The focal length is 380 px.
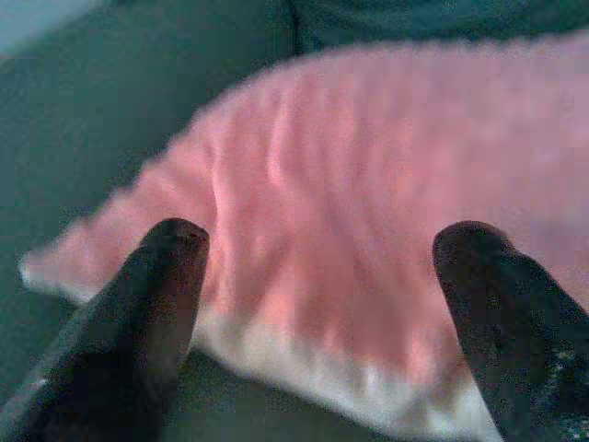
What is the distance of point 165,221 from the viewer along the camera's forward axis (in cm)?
9.4

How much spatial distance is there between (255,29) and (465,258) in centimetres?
38.5

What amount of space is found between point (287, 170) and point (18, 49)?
23.2 centimetres

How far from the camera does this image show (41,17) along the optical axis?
291mm

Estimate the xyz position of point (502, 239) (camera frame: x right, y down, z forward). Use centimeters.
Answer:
(4.9, 0.4, 8.8)

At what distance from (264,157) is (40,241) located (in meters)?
0.110

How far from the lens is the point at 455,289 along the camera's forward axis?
92 millimetres

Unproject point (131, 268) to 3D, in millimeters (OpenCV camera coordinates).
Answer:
(-32, 9, 71)

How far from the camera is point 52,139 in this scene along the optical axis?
204 mm

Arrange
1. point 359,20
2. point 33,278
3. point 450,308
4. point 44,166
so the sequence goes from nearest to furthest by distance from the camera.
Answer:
point 450,308 → point 33,278 → point 44,166 → point 359,20

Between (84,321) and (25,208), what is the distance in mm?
147

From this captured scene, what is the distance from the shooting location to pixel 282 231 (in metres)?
0.156

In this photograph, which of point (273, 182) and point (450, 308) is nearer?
point (450, 308)

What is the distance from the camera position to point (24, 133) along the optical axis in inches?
7.92

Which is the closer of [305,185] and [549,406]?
[549,406]

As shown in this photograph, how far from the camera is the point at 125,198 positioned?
19.3 cm

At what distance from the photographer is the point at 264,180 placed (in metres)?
0.179

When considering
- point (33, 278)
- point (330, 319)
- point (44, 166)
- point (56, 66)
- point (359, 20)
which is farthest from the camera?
point (359, 20)

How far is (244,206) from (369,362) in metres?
0.084

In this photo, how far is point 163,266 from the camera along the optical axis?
0.072 metres

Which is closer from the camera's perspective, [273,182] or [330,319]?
[330,319]

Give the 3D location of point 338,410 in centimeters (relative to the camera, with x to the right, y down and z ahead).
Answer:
(1.5, 7.0, 13.7)

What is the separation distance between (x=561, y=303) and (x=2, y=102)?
275 mm
